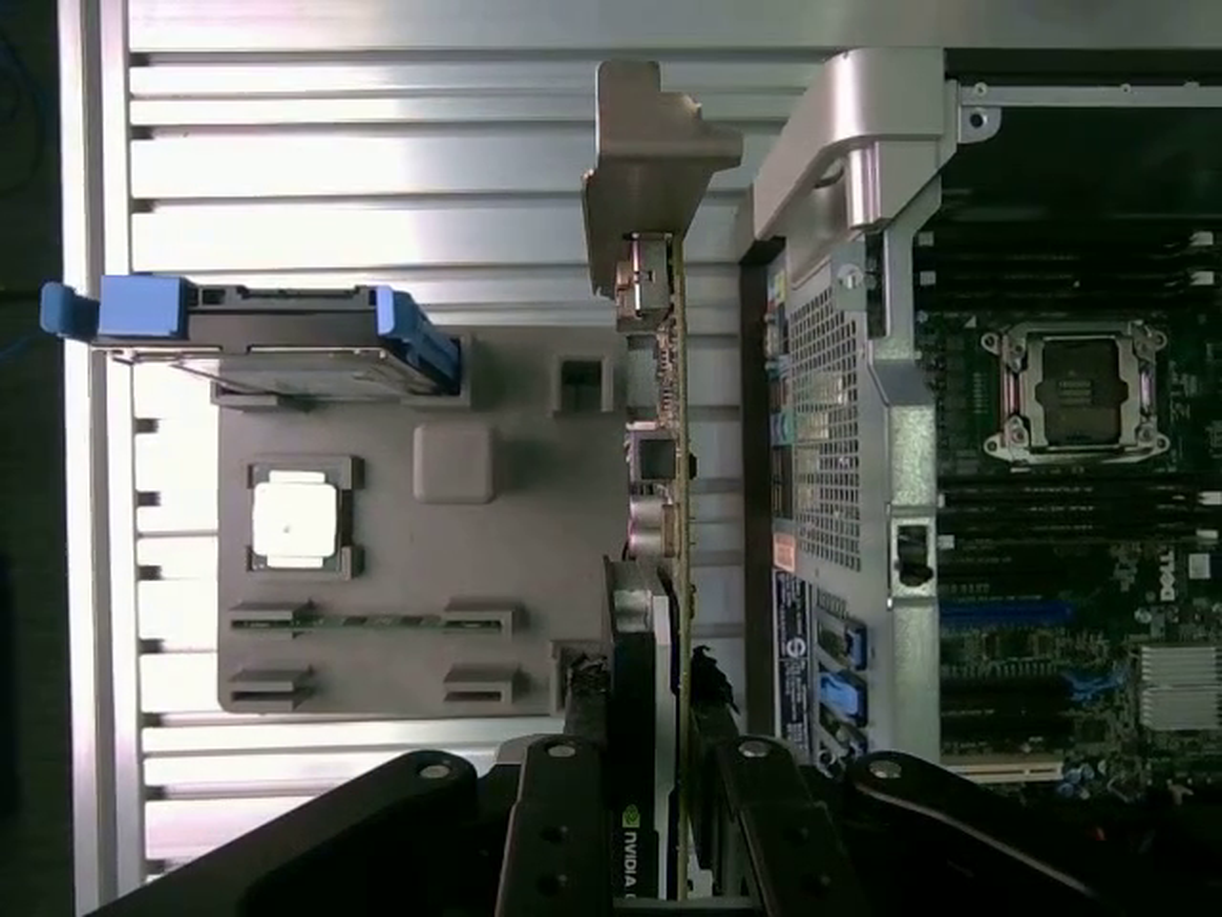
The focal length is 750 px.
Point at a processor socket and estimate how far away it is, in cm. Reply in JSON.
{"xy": [1079, 402], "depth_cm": 39.6}
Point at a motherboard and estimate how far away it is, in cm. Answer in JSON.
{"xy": [1072, 335], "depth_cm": 39.7}
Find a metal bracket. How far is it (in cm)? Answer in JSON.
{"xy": [642, 142], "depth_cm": 12.7}
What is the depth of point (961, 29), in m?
0.416
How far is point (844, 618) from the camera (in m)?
0.291
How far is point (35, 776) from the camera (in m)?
1.248
